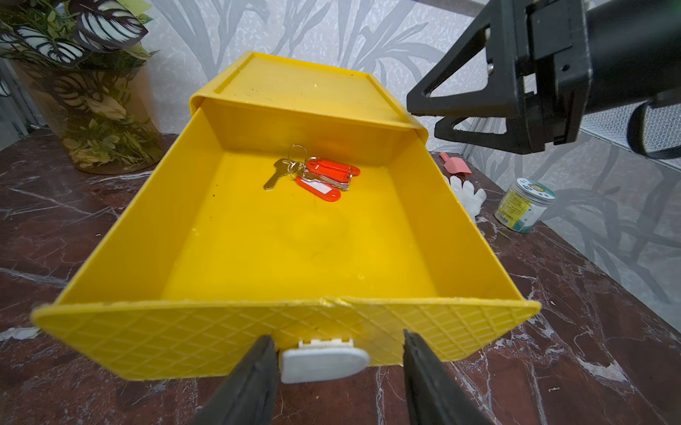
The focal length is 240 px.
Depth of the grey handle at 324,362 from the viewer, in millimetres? 101 millimetres.
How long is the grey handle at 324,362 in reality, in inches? 1.5 inches.
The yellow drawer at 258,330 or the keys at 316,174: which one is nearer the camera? The yellow drawer.
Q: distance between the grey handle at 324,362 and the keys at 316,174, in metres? 0.166 metres.
